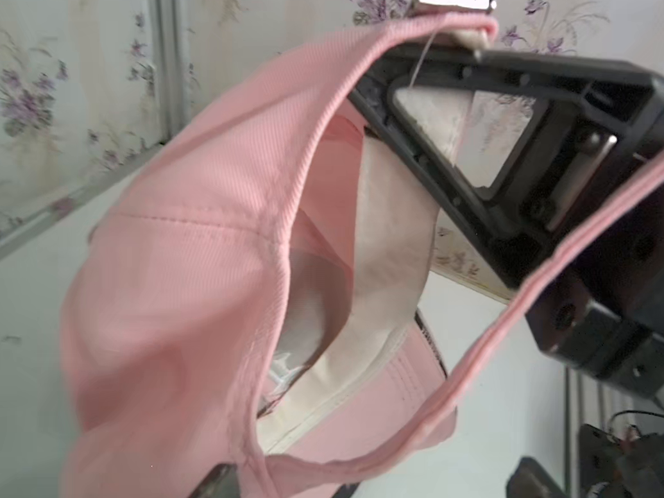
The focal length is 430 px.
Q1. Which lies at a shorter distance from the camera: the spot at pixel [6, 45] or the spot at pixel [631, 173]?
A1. spot at pixel [631, 173]

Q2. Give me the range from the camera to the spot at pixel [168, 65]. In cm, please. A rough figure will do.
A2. 73

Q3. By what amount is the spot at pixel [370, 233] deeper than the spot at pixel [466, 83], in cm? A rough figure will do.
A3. 3

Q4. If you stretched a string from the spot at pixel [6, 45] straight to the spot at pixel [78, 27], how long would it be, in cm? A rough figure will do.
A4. 9

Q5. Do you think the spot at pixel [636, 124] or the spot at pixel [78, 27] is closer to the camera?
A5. spot at pixel [636, 124]

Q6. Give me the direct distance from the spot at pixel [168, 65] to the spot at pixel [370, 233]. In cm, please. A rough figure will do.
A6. 70

